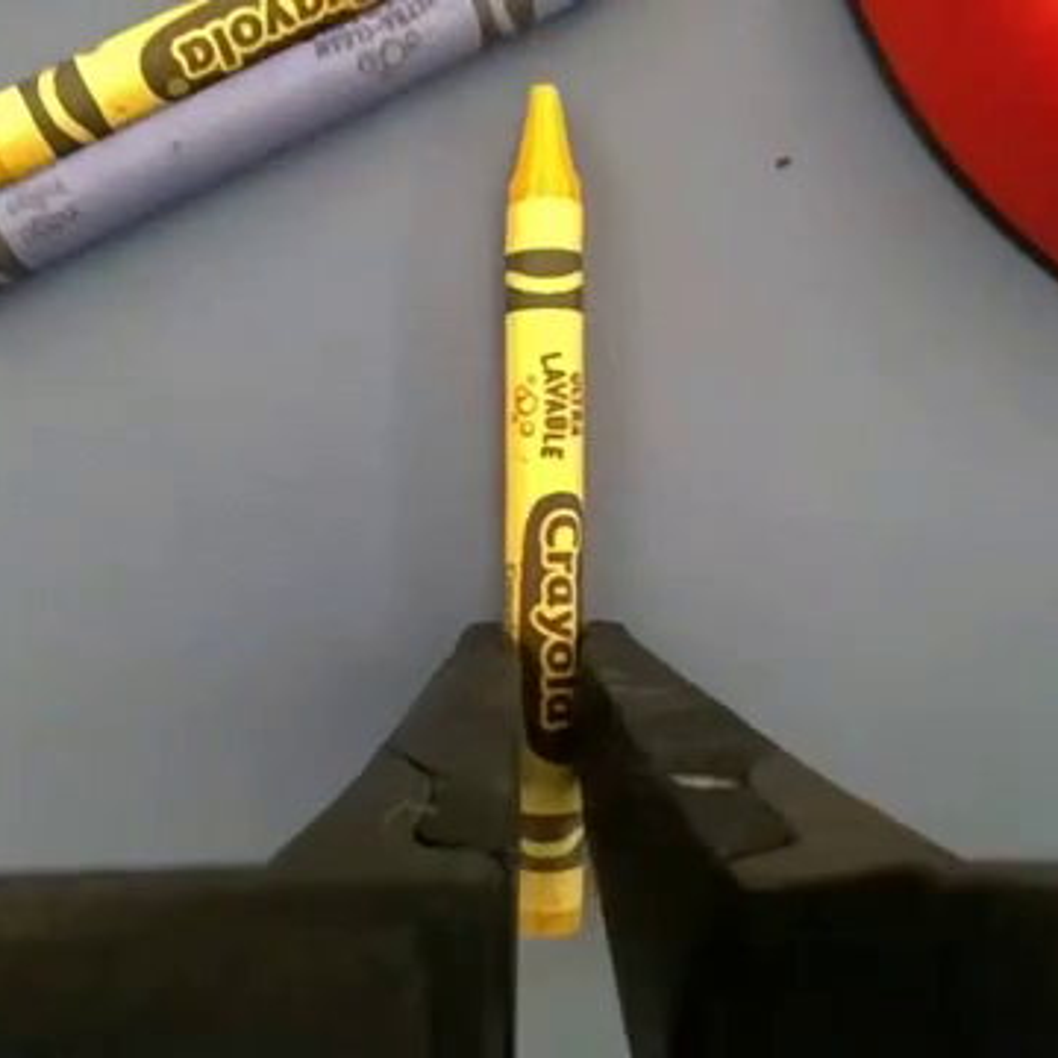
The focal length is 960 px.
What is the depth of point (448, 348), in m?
0.097
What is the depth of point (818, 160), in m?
0.099
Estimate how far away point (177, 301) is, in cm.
9.4
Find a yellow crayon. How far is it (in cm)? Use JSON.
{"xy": [539, 445], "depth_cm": 9.4}
